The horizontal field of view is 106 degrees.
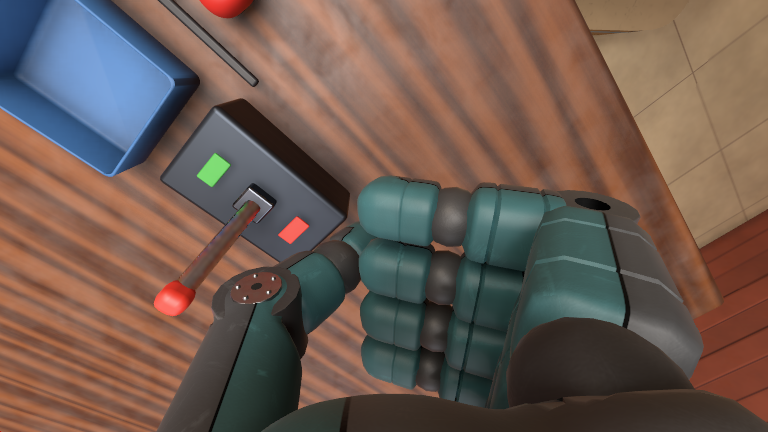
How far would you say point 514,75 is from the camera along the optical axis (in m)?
0.32

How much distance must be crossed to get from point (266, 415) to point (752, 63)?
5.913 ft

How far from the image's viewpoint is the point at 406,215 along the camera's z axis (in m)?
0.10

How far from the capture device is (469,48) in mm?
304

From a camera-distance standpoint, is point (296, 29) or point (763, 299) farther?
point (763, 299)

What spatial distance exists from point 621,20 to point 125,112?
1139mm

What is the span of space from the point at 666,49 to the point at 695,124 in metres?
0.36

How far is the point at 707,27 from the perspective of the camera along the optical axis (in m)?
1.01

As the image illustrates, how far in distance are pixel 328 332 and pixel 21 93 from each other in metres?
0.45

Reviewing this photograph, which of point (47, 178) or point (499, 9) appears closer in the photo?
point (499, 9)

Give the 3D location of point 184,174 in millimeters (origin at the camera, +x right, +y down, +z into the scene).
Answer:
(-189, -39, 278)

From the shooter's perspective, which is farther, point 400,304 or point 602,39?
point 602,39

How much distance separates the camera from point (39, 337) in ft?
1.49

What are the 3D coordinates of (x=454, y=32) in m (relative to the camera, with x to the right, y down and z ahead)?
(0.072, -0.186, 0.297)

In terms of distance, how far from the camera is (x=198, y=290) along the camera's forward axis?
0.43m

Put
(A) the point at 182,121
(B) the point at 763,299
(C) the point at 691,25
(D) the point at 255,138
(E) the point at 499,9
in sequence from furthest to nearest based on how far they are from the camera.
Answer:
1. (B) the point at 763,299
2. (C) the point at 691,25
3. (A) the point at 182,121
4. (E) the point at 499,9
5. (D) the point at 255,138

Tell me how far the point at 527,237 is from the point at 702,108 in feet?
5.37

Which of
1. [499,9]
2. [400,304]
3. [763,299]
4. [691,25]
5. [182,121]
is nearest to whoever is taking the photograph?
[400,304]

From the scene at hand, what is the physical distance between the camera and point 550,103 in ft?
1.10

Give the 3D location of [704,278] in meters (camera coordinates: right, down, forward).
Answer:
(0.524, 0.102, 0.478)

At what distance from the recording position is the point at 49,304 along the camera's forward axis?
42.6 centimetres

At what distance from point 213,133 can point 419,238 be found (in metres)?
0.24

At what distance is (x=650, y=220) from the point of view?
41.9 centimetres
